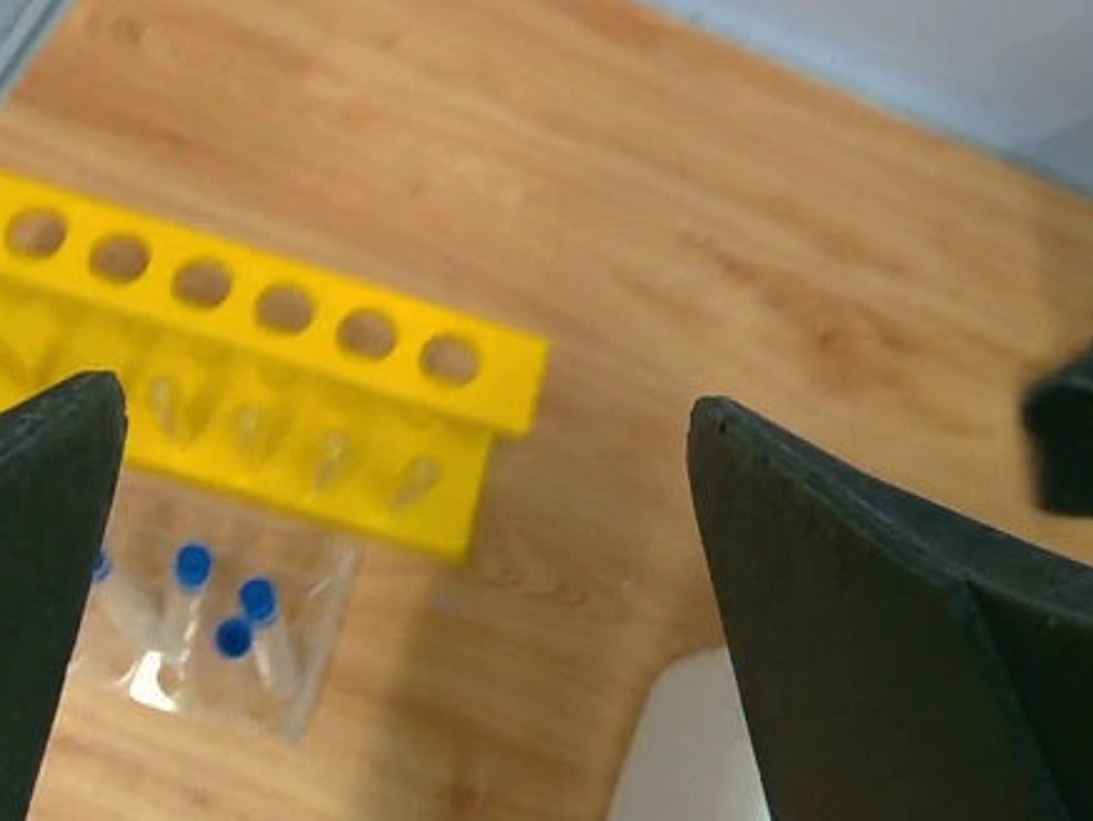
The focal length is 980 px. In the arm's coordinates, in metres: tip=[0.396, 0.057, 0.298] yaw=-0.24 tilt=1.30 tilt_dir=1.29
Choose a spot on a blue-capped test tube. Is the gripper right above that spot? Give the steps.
Blue-capped test tube: at (258, 594)
Going straight down, the gripper lands at: (296, 613)
Gap right in the picture ≈ -0.017 m
Gap up in the picture ≈ -0.003 m
Picture right, in the arm's axes = (cos(yaw), sin(yaw)) = (cos(-0.24), sin(-0.24)) = (0.971, -0.238)
Picture up, in the arm's axes = (-sin(yaw), cos(yaw)) = (0.238, 0.971)
Move = gap right · picture right + gap up · picture up = -0.017 · (0.971, -0.238) + (-0.003) · (0.238, 0.971) = (-0.017, 0.001) m
Goal = tip + move = (0.396, 0.057) + (-0.017, 0.001) = (0.379, 0.058) m
Length of the move = √((-0.017)² + 0.001²) = 0.017 m
Lined up (within 0.02 m)? 0.017 < 0.02, so yes
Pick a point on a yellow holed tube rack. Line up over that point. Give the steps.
Yellow holed tube rack: at (316, 431)
Going straight down, the gripper lands at: (296, 613)
Gap right in the picture ≈ 0.002 m
Gap up in the picture ≈ 0.075 m
Picture right, in the arm's axes = (cos(yaw), sin(yaw)) = (cos(-0.24), sin(-0.24)) = (0.971, -0.238)
Picture up, in the arm's axes = (-sin(yaw), cos(yaw)) = (0.238, 0.971)
Move = gap right · picture right + gap up · picture up = 0.002 · (0.971, -0.238) + 0.075 · (0.238, 0.971) = (0.020, 0.072) m
Goal = tip + move = (0.396, 0.057) + (0.020, 0.072) = (0.416, 0.129) m
Length of the move = √(0.020² + 0.072²) = 0.075 m
Lined up to begin with (within 0.02 m)? 0.075 ≥ 0.02, so no
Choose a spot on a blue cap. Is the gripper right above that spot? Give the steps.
Blue cap: at (193, 566)
Going straight down, the gripper lands at: (296, 613)
Gap right in the picture ≈ -0.040 m
Gap up in the picture ≈ 0.006 m
Picture right, in the arm's axes = (cos(yaw), sin(yaw)) = (cos(-0.24), sin(-0.24)) = (0.971, -0.238)
Picture up, in the arm's axes = (-sin(yaw), cos(yaw)) = (0.238, 0.971)
Move = gap right · picture right + gap up · picture up = -0.040 · (0.971, -0.238) + 0.006 · (0.238, 0.971) = (-0.037, 0.015) m
Goal = tip + move = (0.396, 0.057) + (-0.037, 0.015) = (0.359, 0.072) m
Length of the move = √((-0.037)² + 0.015²) = 0.040 m
Lined up (within 0.02 m)? 0.040 ≥ 0.02, so no
